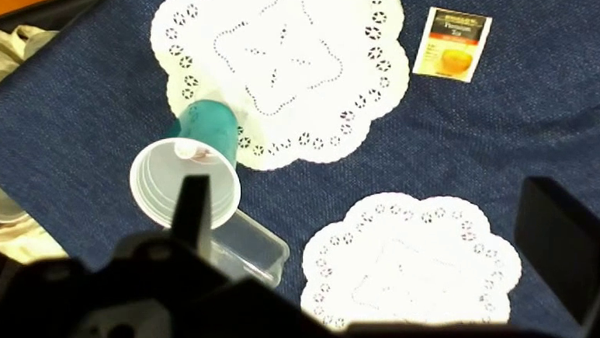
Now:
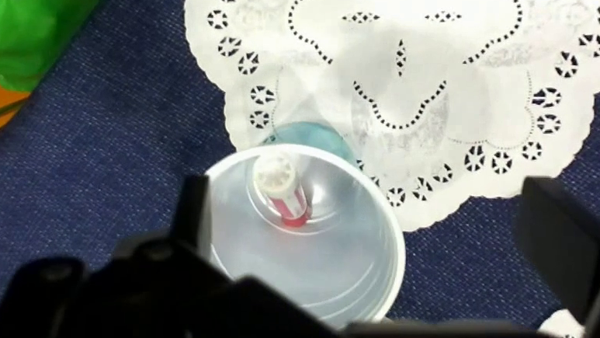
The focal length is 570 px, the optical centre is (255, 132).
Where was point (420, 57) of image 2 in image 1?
[284, 80]
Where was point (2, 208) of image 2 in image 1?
[18, 112]
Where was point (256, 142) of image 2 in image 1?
[183, 106]
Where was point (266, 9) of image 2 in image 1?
[201, 34]
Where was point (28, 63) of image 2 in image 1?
out of view
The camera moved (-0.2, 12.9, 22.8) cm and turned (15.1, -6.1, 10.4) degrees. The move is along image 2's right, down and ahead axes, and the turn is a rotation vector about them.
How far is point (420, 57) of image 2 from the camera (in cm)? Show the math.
Match in image 1: (284, 80)
Lens distortion: small
Without the rotation = (284, 80) rotated by (-15.1, 6.1, -10.4) degrees = (350, 221)
Parallax in y = 221 - 57 = 164 px
Pixels from centre = 221 - 132 = 89 px
Depth = (focal length * move down - pixels from centre * move ahead) / parallax = (570 * 12.9 - 89 * 22.8) / 164 = (7353 - 2029.2) / 164 = 5323.8 / 164 = 32.5 cm
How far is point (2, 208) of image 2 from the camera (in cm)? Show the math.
Match in image 1: (18, 112)
Lens distortion: small
Without the rotation = (18, 112) rotated by (-15.1, 6.1, -10.4) degrees = (93, 300)
Parallax in y = 300 - 208 = 92 px
Pixels from centre = 300 - 132 = 168 px
Depth = (focal length * move down - pixels from centre * move ahead) / parallax = (570 * 12.9 - 168 * 22.8) / 92 = (7353 - 3830.4) / 92 = 3522.6 / 92 = 38.3 cm
